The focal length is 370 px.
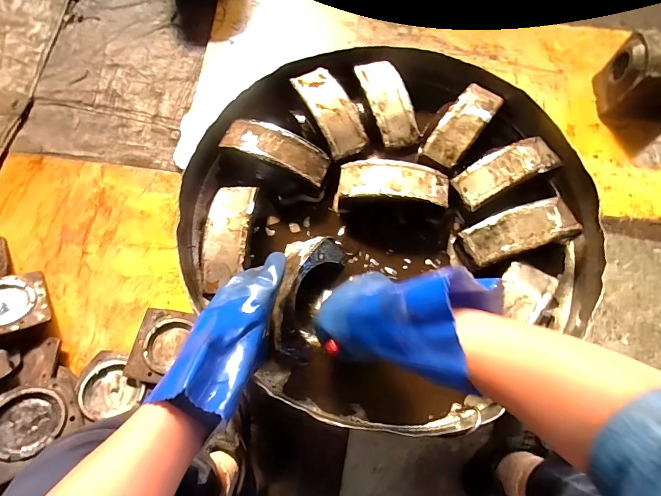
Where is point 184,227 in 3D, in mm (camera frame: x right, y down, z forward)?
(-214, -29, 544)

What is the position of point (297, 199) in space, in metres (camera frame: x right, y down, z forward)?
(-0.052, -0.077, 0.590)

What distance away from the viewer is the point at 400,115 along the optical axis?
57.7 cm

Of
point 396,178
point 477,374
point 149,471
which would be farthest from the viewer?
point 396,178

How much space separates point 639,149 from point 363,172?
3.547 feet

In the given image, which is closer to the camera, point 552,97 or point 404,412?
point 404,412

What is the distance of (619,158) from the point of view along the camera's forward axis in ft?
3.43

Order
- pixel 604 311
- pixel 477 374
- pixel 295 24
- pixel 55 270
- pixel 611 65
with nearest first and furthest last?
pixel 477 374 < pixel 604 311 < pixel 55 270 < pixel 611 65 < pixel 295 24

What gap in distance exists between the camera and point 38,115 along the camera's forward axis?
1.17 m

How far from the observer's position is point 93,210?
1020mm

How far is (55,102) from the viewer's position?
1.17m

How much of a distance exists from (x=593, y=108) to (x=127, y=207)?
1375mm

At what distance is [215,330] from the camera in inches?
13.67

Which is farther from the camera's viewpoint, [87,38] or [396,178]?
[87,38]

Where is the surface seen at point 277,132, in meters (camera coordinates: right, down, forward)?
(-0.080, -0.176, 0.563)

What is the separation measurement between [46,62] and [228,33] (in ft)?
2.07

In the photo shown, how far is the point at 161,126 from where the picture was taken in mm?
1115

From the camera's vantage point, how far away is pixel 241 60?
121.8 cm

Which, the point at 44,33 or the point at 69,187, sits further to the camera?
the point at 44,33

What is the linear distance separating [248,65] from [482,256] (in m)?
1.05

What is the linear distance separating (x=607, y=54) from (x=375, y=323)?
1354 mm

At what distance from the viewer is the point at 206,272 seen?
0.48 metres

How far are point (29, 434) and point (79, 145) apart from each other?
0.81 m
